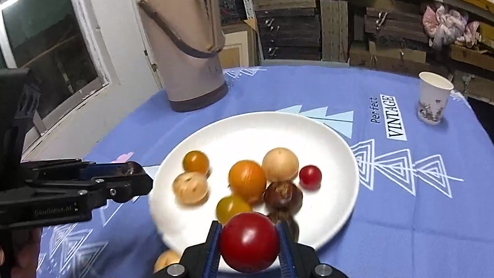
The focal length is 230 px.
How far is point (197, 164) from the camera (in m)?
0.29
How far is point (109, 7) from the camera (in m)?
0.94
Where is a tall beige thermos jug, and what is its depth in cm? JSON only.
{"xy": [179, 10], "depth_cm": 36.1}
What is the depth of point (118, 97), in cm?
124.7
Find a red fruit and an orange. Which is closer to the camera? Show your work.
Red fruit: pixel (248, 239), depth: about 10.3 cm
Orange: pixel (246, 176), depth: about 23.8 cm
Comparison: 10.3 < 23.8
Answer: red fruit
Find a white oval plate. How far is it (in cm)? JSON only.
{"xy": [232, 140], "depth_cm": 35.6}
